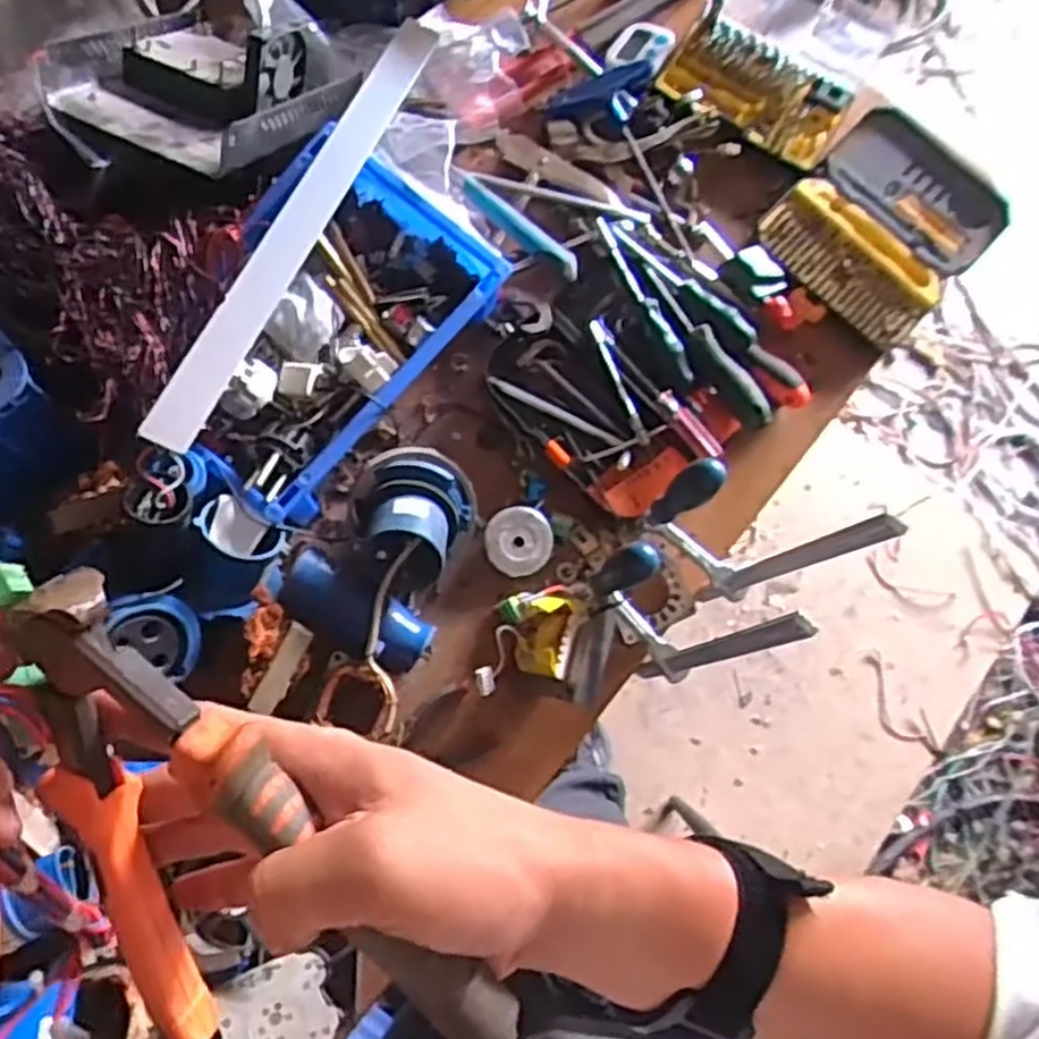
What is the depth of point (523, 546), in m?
0.77
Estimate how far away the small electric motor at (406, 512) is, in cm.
73.9
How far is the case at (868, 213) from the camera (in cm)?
87.0
